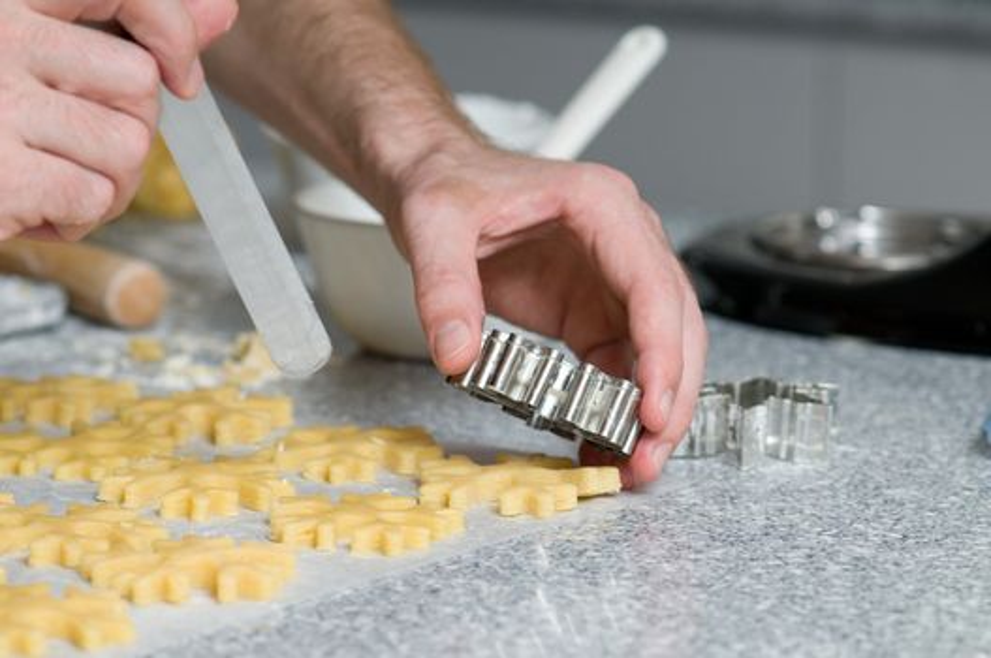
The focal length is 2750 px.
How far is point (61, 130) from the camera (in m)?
1.052
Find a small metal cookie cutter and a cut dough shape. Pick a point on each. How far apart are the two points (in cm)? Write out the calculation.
Small metal cookie cutter: pixel (553, 391), depth ≈ 108.0 cm
Cut dough shape: pixel (192, 570), depth ≈ 99.1 cm
Gap across the image ≈ 14.6 cm
Depth gap = 108.0 - 99.1 = 8.9 cm
Straight-line distance = √(gap across the image² + depth gap²) = √(14.6² + 8.9²) = 17.1 cm
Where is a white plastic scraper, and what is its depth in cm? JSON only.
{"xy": [245, 234], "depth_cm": 108.8}
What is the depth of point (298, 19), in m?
1.324
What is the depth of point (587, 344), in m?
1.180
